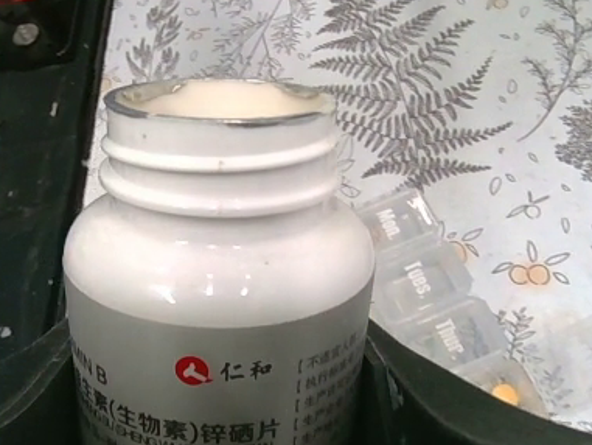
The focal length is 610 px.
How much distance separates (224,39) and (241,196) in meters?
0.322

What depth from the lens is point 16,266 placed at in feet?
1.083

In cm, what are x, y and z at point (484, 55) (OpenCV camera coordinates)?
(10.0, -8.9, 34.1)

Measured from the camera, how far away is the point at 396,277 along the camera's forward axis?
26.8cm

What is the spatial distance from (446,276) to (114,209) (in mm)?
201

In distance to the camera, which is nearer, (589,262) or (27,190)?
(589,262)

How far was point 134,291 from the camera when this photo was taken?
8.0cm

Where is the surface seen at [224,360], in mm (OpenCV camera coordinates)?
(-10, 18, 81)

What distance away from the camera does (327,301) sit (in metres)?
0.085

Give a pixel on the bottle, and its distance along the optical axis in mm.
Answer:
(218, 366), 81 mm

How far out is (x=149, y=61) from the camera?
15.05 inches

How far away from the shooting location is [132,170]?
0.081m

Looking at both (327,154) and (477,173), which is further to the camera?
(477,173)

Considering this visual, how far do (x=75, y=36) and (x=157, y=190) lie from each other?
0.370 m

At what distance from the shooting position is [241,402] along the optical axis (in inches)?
3.29

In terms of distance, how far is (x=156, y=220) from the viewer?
82 millimetres

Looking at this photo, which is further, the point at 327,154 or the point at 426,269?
the point at 426,269

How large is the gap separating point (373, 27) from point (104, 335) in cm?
31.6
